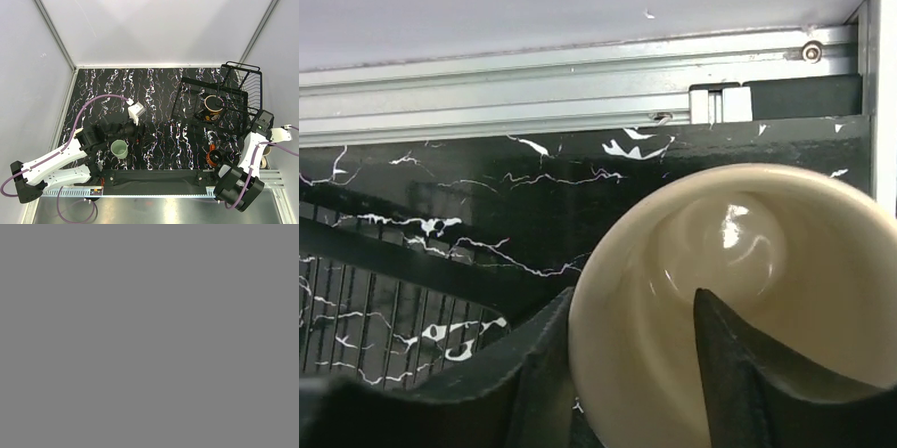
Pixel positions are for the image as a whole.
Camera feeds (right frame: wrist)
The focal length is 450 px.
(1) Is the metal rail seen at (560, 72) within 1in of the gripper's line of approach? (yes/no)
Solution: No.
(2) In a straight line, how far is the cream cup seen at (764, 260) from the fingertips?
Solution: About 2.6in.
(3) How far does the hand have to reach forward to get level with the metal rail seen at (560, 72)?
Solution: 7.4in forward.
